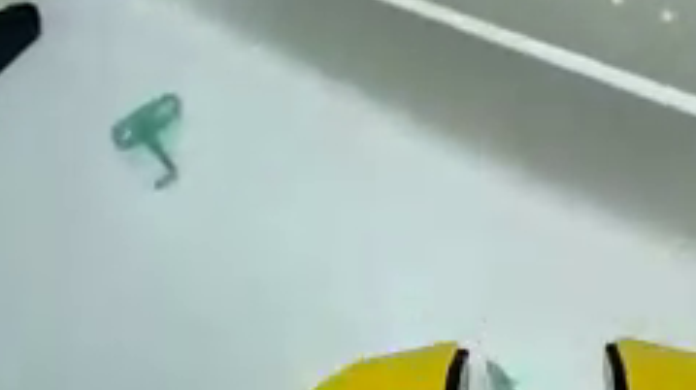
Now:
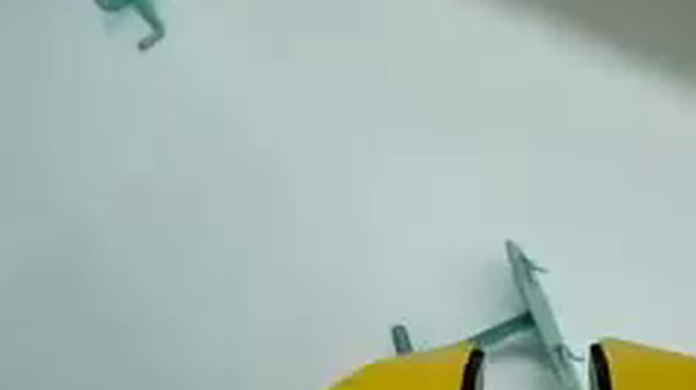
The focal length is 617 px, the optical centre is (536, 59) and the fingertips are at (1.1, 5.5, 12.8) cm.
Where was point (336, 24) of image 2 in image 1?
[330, 172]
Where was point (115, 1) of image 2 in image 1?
[128, 140]
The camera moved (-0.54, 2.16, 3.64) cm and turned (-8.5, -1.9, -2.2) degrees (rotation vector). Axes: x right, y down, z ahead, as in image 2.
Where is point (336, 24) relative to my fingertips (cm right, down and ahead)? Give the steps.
Same point in image 1: (330, 172)
Lens distortion: too large to triangulate
Depth ~ 23.5 cm
Right of the camera ~ -7.9 cm
Down from the camera ~ -1.4 cm
Offset = (right, down, depth) - fingertips = (-7.9, -1.4, 23.5) - (1.1, 5.5, 12.8) = (-9.0, -6.9, 10.7) cm
Between the fingers? no
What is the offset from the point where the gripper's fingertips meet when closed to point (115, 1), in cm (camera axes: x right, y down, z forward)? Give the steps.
Same point in image 1: (128, 140)
Lens distortion: large, but it has little effect on this depth
Without the rotation = (128, 140) rotated by (8.5, 1.9, 2.2) degrees = (158, 32)
Shift in x = 158 - 115 = 43 px
Pixels from centre = 158 - 536 = -378 px
Depth = (focal length * move right - pixels from centre * move ahead) / shift = (617 * (-0.54) - (-378) * 3.64) / 43 = (-333.18 - (-1375.92)) / 43 = 1042.74 / 43 = 24.2 cm
Right of the camera ~ -19.9 cm
Down from the camera ~ -2.8 cm
Offset = (right, down, depth) - fingertips = (-19.9, -2.8, 24.2) - (1.1, 5.5, 12.8) = (-21.0, -8.3, 11.4) cm
Between the fingers? no
